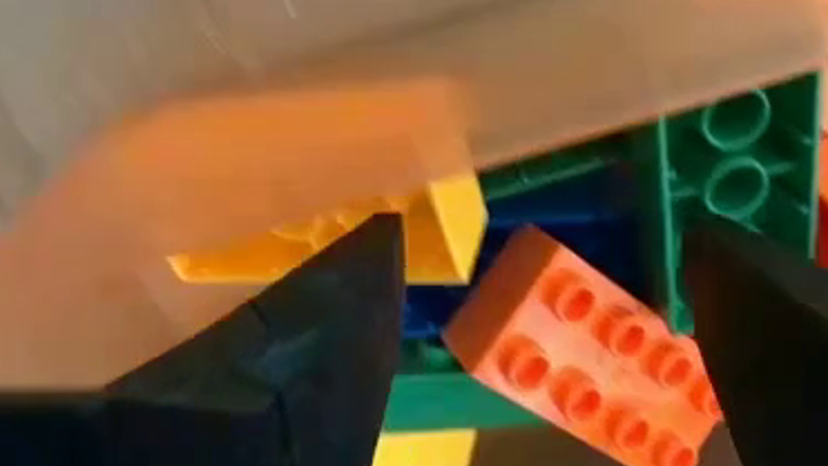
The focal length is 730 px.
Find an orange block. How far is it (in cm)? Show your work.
Pixel: (556, 337)
Edge pixels: (554, 422), (635, 302)
Apparent span = √((635 − 554)² + (422 − 302)²) = 145 px
Real span ≈ 3.0 cm
Distance from the camera = focal length × real span / apparent span = 730 × 3.0 / 145 = 15.1 cm
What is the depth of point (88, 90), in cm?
15.1
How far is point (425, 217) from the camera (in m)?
0.128
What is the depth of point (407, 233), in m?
0.130
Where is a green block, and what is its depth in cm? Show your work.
Pixel: (726, 157)
Edge pixels: (644, 233), (815, 184)
Apparent span = √((815 − 644)² + (233 − 184)²) = 178 px
Real span ≈ 3.4 cm
Distance from the camera = focal length × real span / apparent span = 730 × 3.4 / 178 = 13.9 cm
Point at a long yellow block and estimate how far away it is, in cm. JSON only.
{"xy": [443, 215], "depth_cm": 12.7}
